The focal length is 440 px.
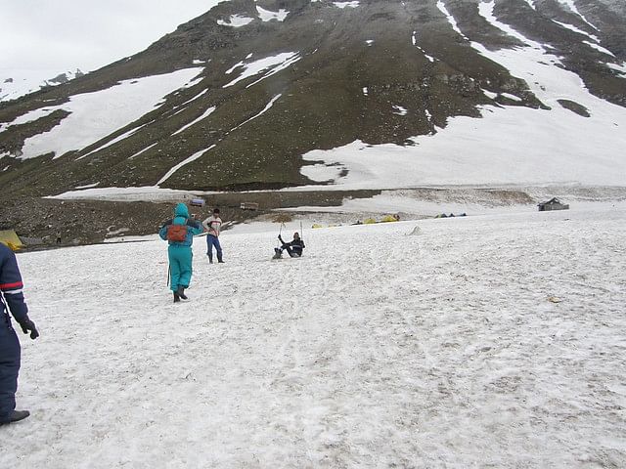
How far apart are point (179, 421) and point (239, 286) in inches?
319

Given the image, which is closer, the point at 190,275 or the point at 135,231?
the point at 190,275

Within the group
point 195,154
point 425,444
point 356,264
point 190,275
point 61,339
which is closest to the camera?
point 425,444

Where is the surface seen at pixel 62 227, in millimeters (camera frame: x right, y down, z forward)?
(-27998, -819, 48594)

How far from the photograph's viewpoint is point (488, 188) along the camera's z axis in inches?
2464

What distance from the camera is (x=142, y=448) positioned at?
5.07m

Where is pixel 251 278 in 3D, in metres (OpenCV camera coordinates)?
(-2.08, 1.51, 14.80)

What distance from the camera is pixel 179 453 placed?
195 inches

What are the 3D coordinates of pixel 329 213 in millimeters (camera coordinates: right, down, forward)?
(1903, -2480, 51344)

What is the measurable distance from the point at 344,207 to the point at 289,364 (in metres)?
48.0

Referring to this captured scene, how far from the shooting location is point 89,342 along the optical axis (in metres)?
8.76

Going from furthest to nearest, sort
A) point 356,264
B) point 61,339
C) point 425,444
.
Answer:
point 356,264 → point 61,339 → point 425,444

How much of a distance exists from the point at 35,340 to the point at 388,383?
732 centimetres

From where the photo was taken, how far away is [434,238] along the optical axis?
814 inches

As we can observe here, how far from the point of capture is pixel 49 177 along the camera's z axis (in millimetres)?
72375

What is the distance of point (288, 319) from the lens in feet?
32.1

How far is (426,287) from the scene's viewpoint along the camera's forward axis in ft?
37.4

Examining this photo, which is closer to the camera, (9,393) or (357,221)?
(9,393)

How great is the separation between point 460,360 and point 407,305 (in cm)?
320

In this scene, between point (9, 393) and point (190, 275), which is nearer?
point (9, 393)

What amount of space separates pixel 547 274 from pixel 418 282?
3.29 meters

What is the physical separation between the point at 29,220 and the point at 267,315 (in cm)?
5153

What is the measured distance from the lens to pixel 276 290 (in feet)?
41.8
